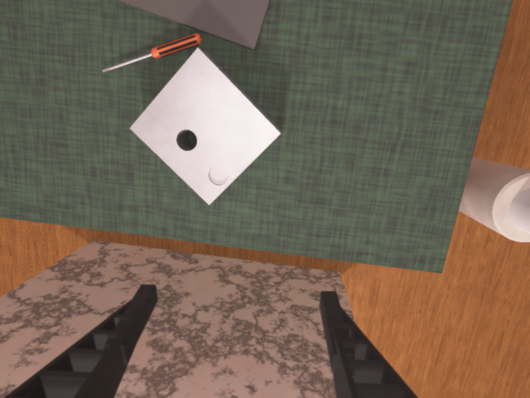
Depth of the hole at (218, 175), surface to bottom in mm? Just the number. 4
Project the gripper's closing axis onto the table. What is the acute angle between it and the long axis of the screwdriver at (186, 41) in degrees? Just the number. 18
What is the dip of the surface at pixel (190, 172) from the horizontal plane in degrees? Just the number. 0
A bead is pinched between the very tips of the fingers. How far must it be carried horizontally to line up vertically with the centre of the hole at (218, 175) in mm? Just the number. 69
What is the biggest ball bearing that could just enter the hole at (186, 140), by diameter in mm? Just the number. 25
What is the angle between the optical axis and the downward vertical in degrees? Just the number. 15
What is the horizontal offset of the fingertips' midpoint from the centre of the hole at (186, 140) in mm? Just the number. 113
